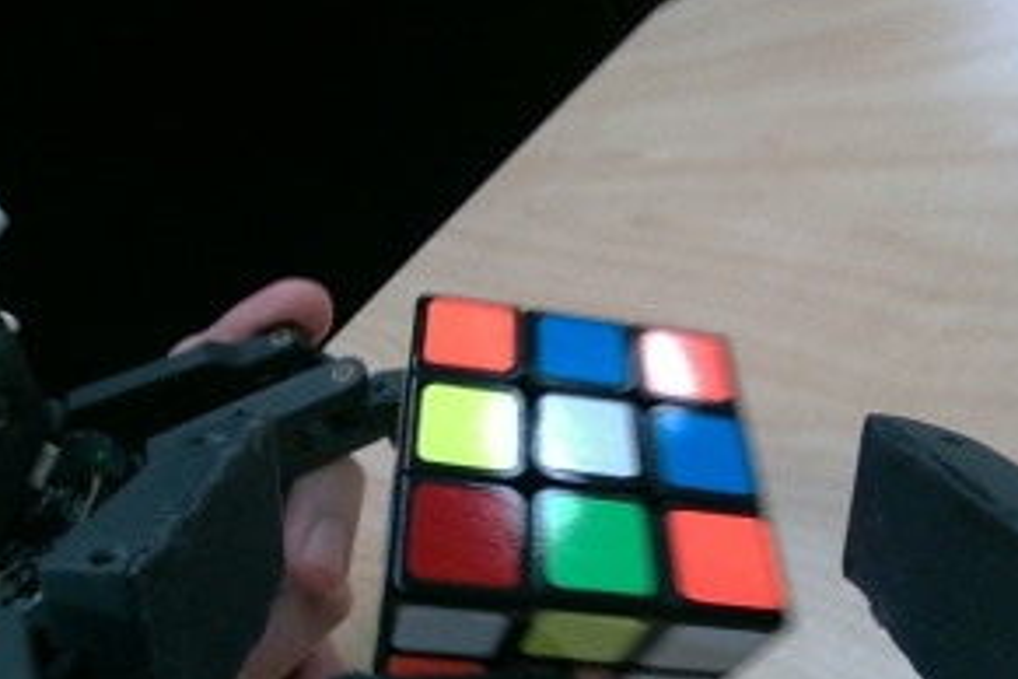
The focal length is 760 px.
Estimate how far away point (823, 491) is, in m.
0.225
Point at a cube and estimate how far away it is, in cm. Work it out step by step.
Position in the image: (582, 561)
Edge pixels: (394, 499), (776, 547)
Apparent size = √((776 - 394)² + (547 - 499)²) = 385 px
Real size ≈ 5.8 cm
Depth = focal length · real size / apparent size = 760 · 5.8 / 385 = 11.4 cm
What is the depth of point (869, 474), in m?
0.095
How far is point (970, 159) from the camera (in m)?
0.286
